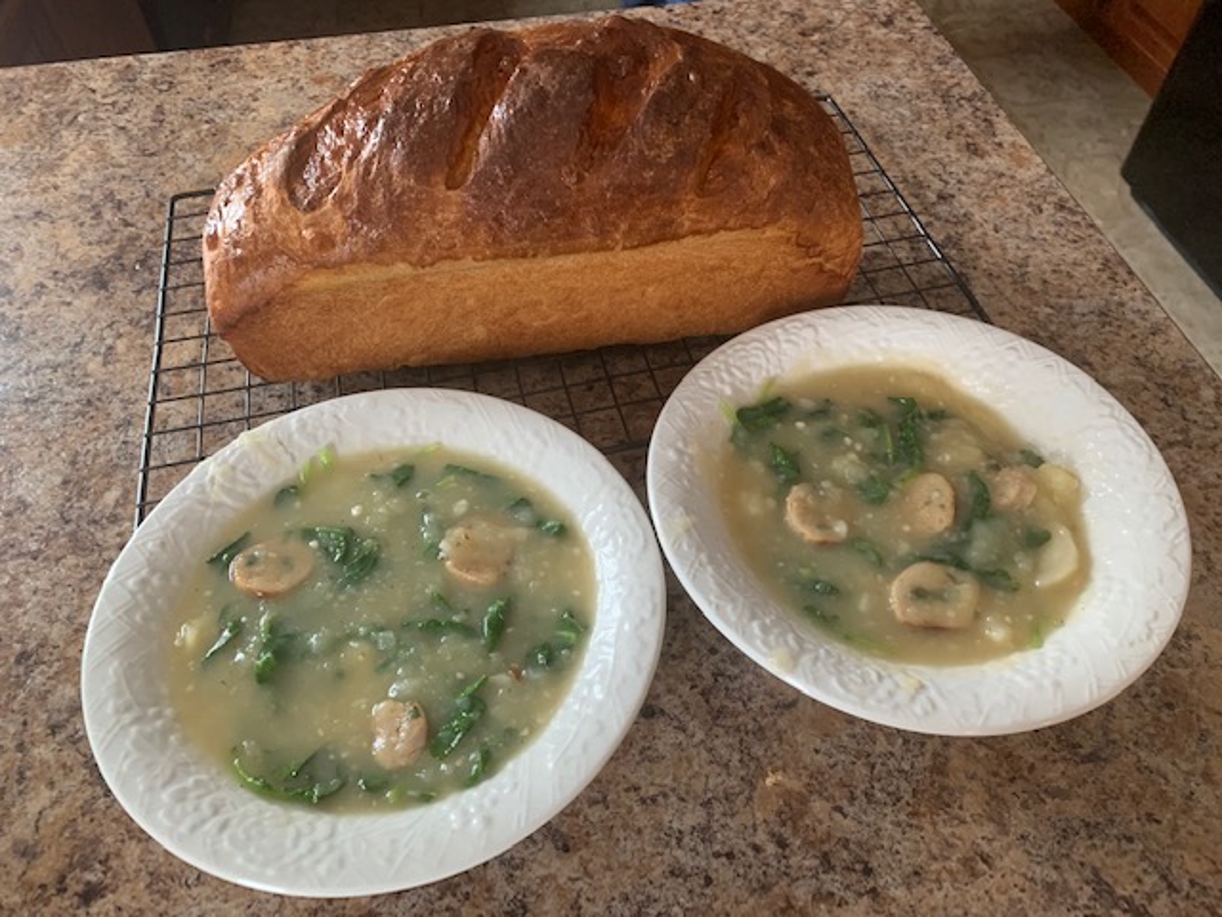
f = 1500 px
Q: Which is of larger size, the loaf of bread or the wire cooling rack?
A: the wire cooling rack
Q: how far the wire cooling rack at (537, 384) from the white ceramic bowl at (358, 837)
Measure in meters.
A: approximately 0.279 metres
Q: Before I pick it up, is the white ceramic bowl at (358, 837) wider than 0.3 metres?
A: no
